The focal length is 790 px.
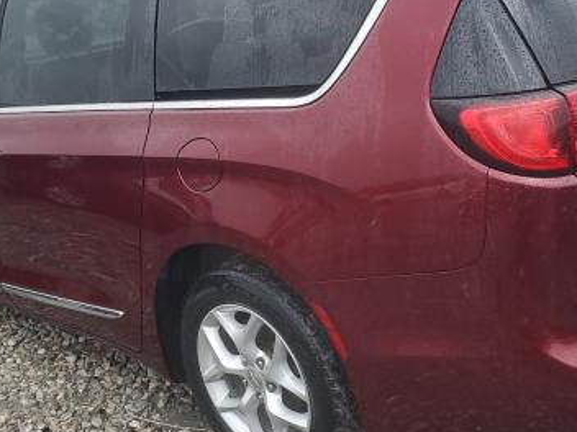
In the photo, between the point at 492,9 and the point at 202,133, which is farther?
the point at 202,133

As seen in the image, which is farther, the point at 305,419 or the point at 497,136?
the point at 305,419

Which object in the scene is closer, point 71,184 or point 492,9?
point 492,9

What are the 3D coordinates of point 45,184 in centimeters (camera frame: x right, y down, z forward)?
(-88, -12, 288)

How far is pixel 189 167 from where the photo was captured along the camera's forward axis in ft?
7.66

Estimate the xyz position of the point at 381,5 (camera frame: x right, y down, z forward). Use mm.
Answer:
(232, -527, 1949)

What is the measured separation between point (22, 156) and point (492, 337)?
1.89m

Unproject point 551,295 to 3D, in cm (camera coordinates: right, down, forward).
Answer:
(60, 18, 181)

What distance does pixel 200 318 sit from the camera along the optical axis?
251 cm

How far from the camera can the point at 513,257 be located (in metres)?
1.78

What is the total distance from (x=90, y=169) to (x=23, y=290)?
0.89 m

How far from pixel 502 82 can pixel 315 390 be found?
3.29 ft

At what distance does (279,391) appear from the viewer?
242 centimetres

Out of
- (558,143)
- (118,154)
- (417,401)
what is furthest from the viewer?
(118,154)

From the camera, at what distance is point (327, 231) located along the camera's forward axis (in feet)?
6.64

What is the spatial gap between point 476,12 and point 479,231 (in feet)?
1.67

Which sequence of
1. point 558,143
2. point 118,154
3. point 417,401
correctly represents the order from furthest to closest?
point 118,154 > point 417,401 > point 558,143

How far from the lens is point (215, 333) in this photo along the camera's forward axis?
2.52 metres

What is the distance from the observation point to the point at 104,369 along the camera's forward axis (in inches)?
136

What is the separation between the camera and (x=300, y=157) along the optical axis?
2.05 metres

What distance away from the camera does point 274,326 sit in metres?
2.27

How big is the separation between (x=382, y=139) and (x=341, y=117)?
140 mm

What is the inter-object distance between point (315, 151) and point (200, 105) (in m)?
0.50
